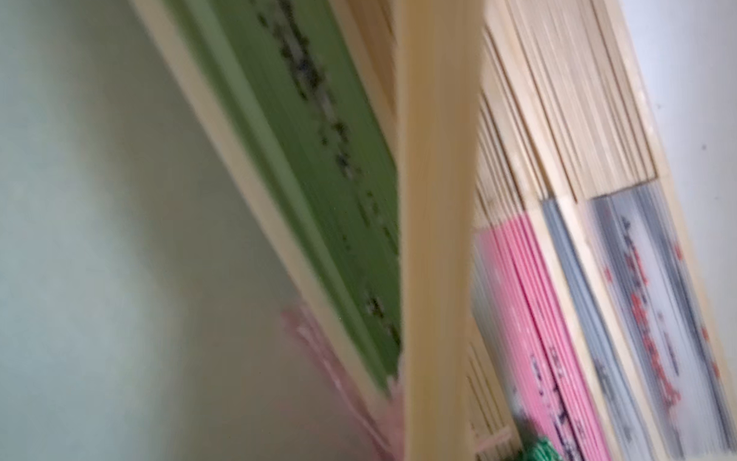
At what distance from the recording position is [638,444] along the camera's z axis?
137 millimetres

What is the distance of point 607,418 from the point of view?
0.417 feet

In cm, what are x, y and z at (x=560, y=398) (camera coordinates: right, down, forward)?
(6.4, 5.2, 12.6)

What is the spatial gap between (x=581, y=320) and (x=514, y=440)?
0.044 metres

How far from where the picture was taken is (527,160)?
114mm

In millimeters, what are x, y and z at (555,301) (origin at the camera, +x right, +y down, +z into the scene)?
(59, 21, 122)

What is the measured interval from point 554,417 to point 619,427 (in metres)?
0.026

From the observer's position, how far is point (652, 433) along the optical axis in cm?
13.2

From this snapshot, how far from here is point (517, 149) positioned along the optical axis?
11.3 centimetres

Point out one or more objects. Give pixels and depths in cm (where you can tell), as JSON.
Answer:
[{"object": "pink-paper fan", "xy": [545, 364], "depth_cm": 12.5}, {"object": "pale bamboo fan", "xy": [433, 204]}, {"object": "green-paper fan", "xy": [262, 110]}]

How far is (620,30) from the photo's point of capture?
0.335ft

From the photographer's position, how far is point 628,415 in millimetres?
130

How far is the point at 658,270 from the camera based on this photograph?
4.65 inches

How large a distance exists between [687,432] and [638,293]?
5.8 cm
